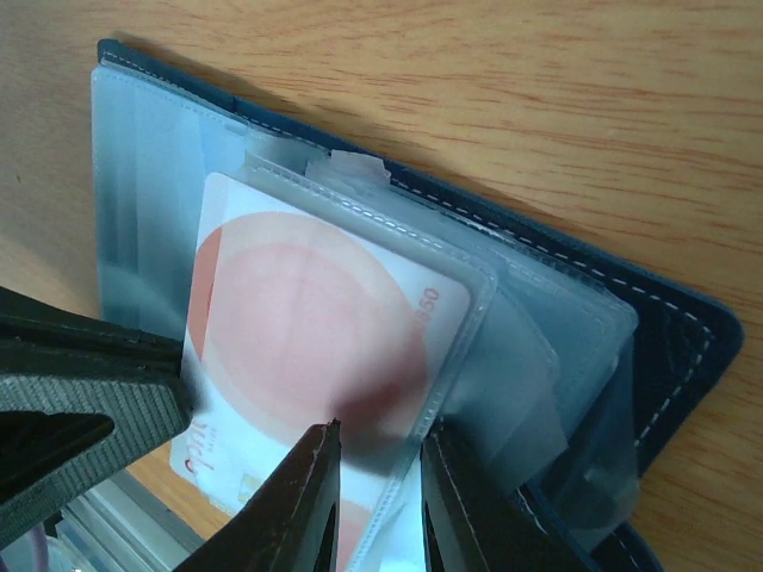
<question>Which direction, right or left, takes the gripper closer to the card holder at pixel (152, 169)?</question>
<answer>left</answer>
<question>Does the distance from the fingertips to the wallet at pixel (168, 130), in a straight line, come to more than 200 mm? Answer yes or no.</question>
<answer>no</answer>
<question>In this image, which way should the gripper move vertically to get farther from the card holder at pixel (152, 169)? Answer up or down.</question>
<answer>down</answer>
